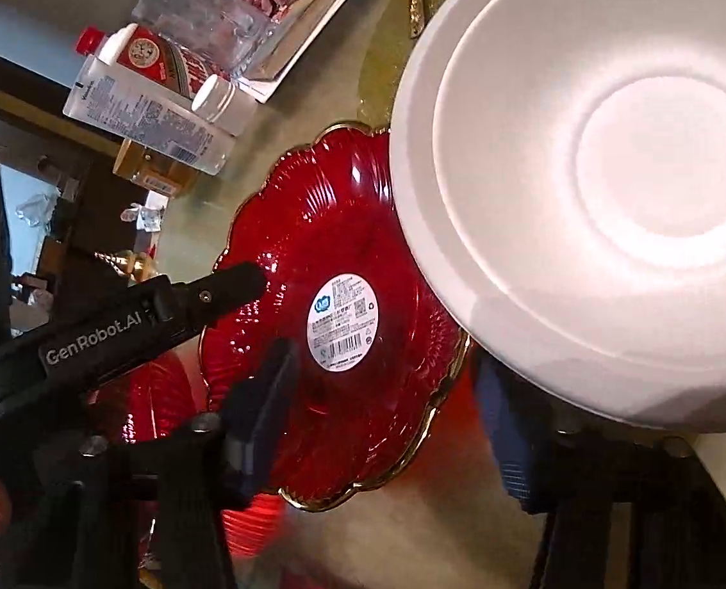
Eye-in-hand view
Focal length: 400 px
Q: Along the viewing direction, how far away is the point at (573, 225) in cm? Just the number.
A: 10.5
Q: What's the straight distance from the point at (525, 440) over to the point at (173, 459) in cm? Just the number.
A: 7.2
Q: how far away is the point at (223, 119) from the camera in this shot
[cm] Just the number.
A: 29.1
Q: Estimate the distance from the camera to the point at (155, 292). [cm] Just the number.
A: 11.1
Q: How far does the camera sit from the point at (173, 459) in cm? Just the number.
A: 7.0
